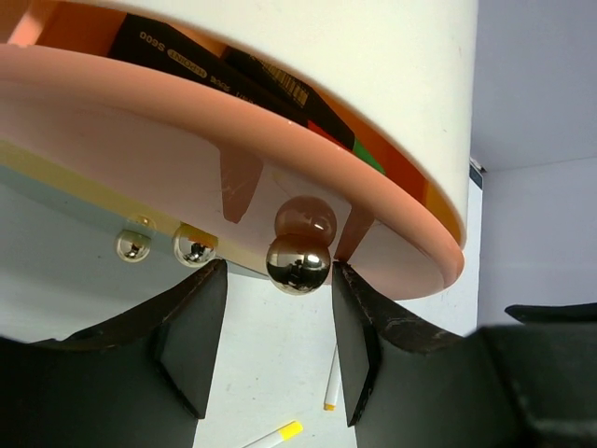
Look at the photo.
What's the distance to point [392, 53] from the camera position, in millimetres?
around 99 mm
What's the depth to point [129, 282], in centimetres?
around 29.4 cm
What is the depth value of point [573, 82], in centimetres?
around 60.2 cm
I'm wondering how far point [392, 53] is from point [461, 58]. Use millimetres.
around 50 mm
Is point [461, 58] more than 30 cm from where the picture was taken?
no
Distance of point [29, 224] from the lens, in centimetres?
around 24.9 cm
